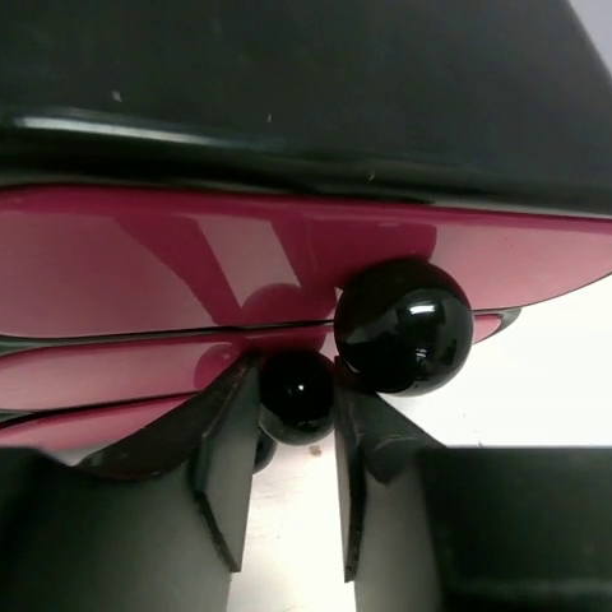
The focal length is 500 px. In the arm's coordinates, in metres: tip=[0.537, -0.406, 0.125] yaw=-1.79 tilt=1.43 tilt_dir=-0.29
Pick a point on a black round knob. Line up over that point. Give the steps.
Black round knob: pixel (404, 318)
Going straight down, the gripper lands at: (296, 367)
Gap right in the image: about -0.002 m
Gap up in the image: about -0.011 m, after correcting for the viewing angle (in raw pixels, the point is above the landing spot)
Image right, in the arm's axes = (cos(yaw), sin(yaw)) = (cos(-1.79), sin(-1.79)) = (-0.217, -0.976)
Image up, in the arm's axes = (-sin(yaw), cos(yaw)) = (0.976, -0.217)
Move = gap right * image right + gap up * image up = -0.002 * (-0.217, -0.976) + (-0.011) * (0.976, -0.217) = (-0.010, 0.004) m
Target = tip + move = (0.537, -0.406) + (-0.010, 0.004) = (0.527, -0.402) m
Length of the move = sqrt((-0.010)^2 + 0.004^2) = 0.011 m
Lined up already (within 0.02 m)? 0.011 < 0.02, so yes
